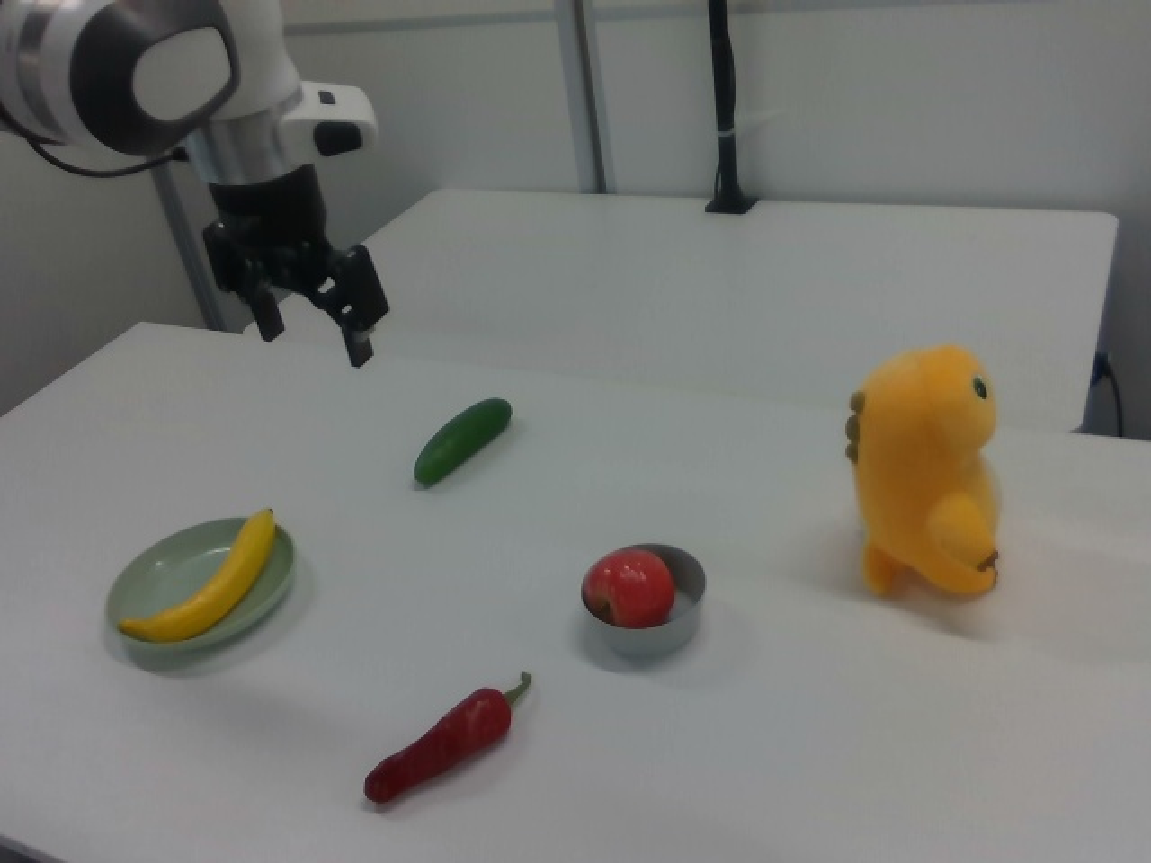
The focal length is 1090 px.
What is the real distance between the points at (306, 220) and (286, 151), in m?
0.06
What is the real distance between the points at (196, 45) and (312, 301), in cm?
22.3
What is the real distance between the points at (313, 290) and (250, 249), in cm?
5.5
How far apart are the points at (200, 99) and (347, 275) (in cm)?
17.2
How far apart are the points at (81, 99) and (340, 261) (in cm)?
21.5
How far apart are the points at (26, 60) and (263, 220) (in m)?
0.18
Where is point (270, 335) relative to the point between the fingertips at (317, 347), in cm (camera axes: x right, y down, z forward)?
-4.1, -1.1, 1.1
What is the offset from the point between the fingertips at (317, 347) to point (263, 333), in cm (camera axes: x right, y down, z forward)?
-4.5, -1.2, 0.5
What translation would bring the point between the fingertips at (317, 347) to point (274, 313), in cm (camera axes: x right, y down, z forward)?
-3.7, -2.9, 0.8
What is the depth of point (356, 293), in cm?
80.0
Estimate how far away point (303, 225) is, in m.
0.78
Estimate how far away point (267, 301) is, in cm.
88.3
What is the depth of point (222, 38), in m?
0.66
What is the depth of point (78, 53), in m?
0.60
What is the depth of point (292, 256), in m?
0.81
